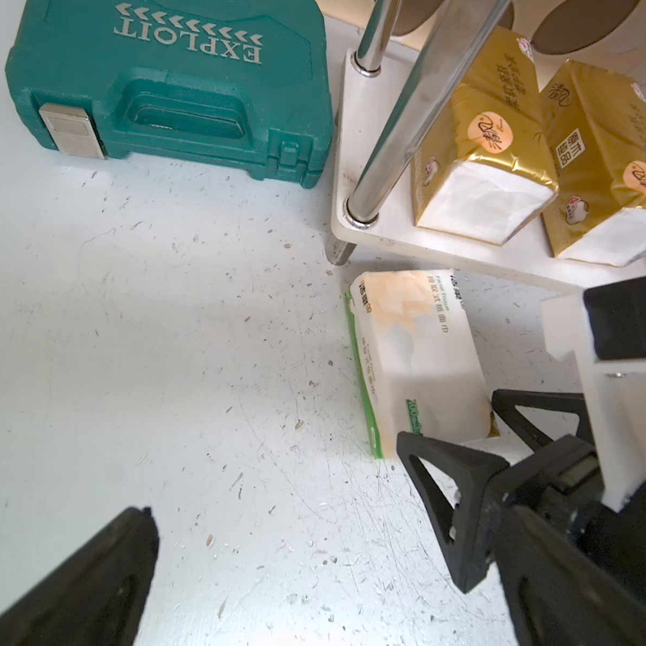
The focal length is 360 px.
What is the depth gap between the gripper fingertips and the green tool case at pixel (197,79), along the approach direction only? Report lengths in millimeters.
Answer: 284 mm
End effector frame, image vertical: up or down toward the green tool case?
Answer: Up
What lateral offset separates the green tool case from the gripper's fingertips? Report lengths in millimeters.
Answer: 106 mm left
